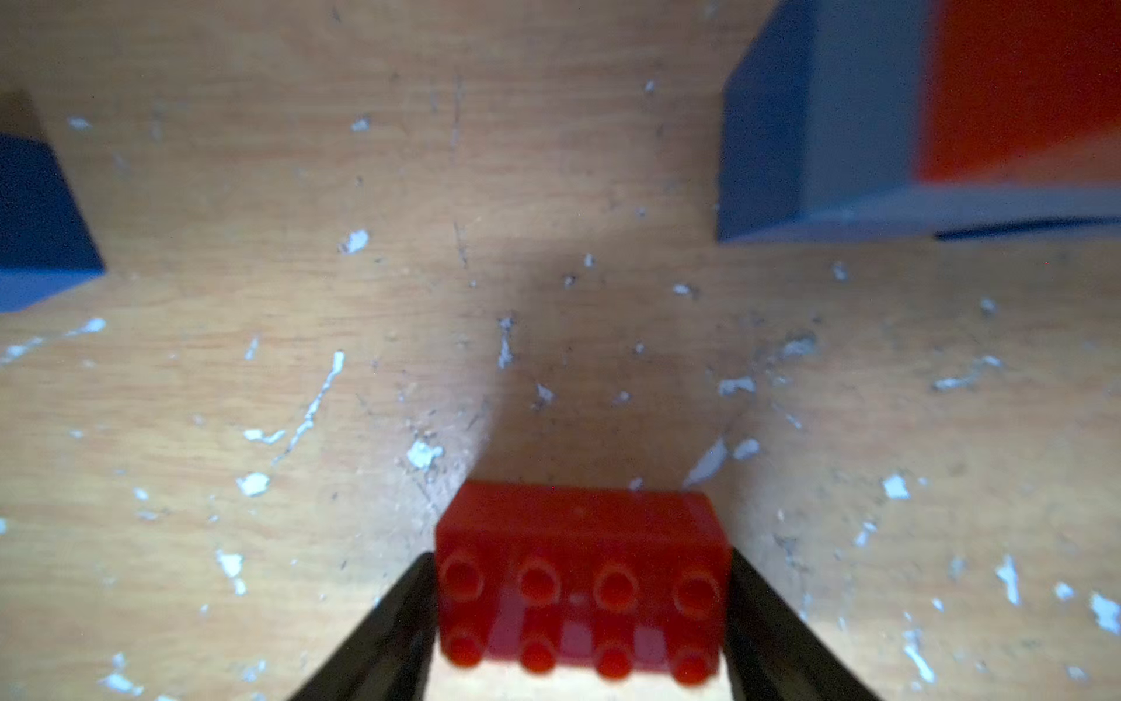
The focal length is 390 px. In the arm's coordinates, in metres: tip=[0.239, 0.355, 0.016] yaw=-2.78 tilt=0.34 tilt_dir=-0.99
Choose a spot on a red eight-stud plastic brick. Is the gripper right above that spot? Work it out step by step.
Red eight-stud plastic brick: at (585, 578)
Spot straight below the gripper: (569, 572)
Error right in the image ≈ 0.004 m
Error up in the image ≈ 0.011 m
Image right, in the arm's axes = (cos(yaw), sin(yaw)) = (cos(-2.78), sin(-2.78)) = (-0.935, -0.354)
Image up, in the arm's axes = (-sin(yaw), cos(yaw)) = (0.354, -0.935)
Move = error right × image right + error up × image up = 0.004 × (-0.935, -0.354) + 0.011 × (0.354, -0.935) = (0.000, -0.012) m
Target = tip + move = (0.239, 0.355) + (0.000, -0.012) = (0.239, 0.343) m
Length of the move = √(0.000² + (-0.012)²) = 0.012 m
Lined up (within 0.02 m)? 0.012 < 0.02, so yes
